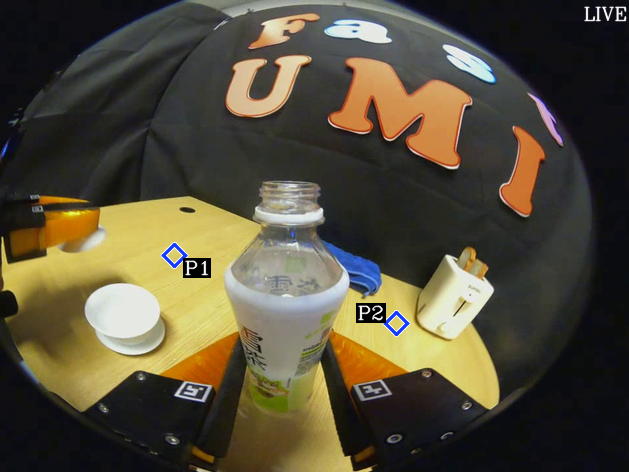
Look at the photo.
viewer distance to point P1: 33.2 centimetres
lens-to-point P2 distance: 36.4 centimetres
